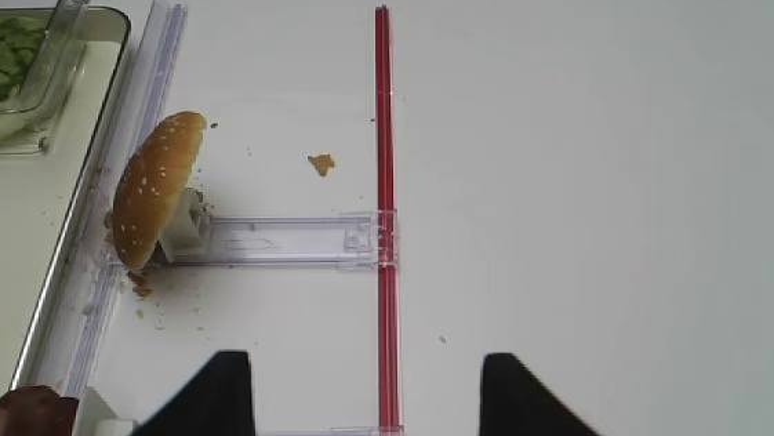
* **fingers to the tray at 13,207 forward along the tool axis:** 30.1 cm
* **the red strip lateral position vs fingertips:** 1.2 cm right
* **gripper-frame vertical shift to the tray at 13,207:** 7.7 cm down
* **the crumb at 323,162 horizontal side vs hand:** Left
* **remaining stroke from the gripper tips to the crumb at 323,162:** 33.1 cm
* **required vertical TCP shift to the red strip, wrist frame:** 14.5 cm down
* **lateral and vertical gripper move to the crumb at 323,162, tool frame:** 2.7 cm left; 5.6 cm down
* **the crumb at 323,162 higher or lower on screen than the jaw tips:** Higher
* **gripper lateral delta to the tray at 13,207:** 22.1 cm left
